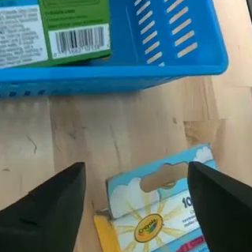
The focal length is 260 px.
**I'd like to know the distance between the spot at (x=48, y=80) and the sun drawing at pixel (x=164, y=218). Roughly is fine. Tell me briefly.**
Around 8 centimetres, point to point.

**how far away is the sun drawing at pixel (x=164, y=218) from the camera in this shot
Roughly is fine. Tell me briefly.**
That's 12 centimetres.

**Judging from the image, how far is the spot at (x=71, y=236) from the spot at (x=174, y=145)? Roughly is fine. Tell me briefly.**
Looks like 10 centimetres.

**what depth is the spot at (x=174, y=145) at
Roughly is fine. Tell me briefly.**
I'd say 17 centimetres.

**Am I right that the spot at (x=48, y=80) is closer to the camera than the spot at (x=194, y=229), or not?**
Yep.

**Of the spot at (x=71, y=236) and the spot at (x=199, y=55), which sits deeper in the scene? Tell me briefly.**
The spot at (x=199, y=55), it's more distant.

